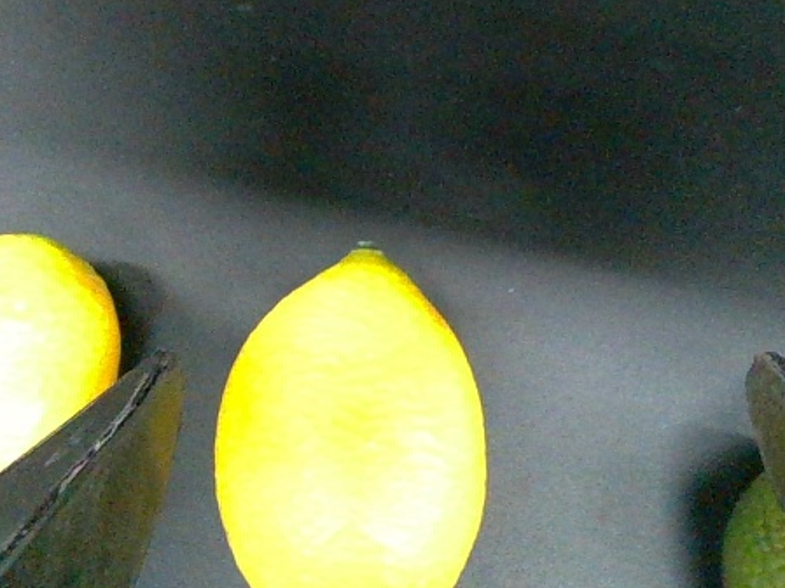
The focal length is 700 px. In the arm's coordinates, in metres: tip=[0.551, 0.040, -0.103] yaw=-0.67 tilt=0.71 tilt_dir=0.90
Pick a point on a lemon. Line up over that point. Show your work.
Lemon: pixel (354, 466)
Going straight down, the gripper lands at: (435, 367)
Gap right in the picture ≈ -0.018 m
Gap up in the picture ≈ -0.021 m
Picture right, in the arm's axes = (cos(yaw), sin(yaw)) = (cos(-0.67), sin(-0.67)) = (0.784, -0.621)
Picture up, in the arm's axes = (-sin(yaw), cos(yaw)) = (0.621, 0.784)
Move = gap right × picture right + gap up × picture up = -0.018 × (0.784, -0.621) + (-0.021) × (0.621, 0.784) = (-0.027, -0.005) m
Target = tip + move = (0.551, 0.040) + (-0.027, -0.005) = (0.524, 0.035) m
Length of the move = √((-0.027)² + (-0.005)²) = 0.027 m
Lined up to begin with (within 0.02 m)? 0.027 ≥ 0.02, so no
